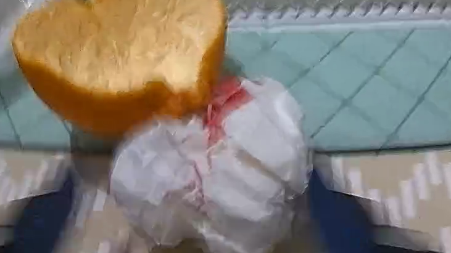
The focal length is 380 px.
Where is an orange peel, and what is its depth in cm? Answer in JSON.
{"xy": [124, 59], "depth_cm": 13.3}
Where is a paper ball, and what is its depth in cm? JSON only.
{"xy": [214, 176], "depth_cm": 10.0}
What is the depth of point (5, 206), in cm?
15.8
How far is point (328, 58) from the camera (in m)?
0.180
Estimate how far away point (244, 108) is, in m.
0.116
